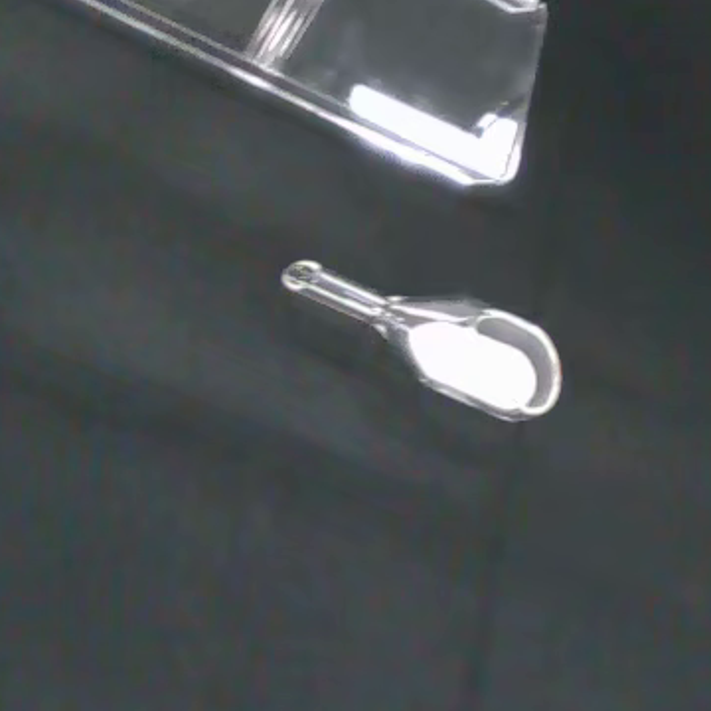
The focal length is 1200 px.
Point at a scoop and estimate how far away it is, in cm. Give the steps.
Position in the image: (451, 344)
Edge pixels: (283, 274), (560, 389)
Size in pixels = √((560 - 283)² + (389 - 274)²) = 300 px
True size ≈ 10.9 cm
Depth = focal length × true size / size in pixels = 1200 × 10.9 / 300 = 43.6 cm
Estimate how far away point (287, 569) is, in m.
0.387
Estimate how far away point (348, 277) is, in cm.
43.4
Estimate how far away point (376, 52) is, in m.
0.473
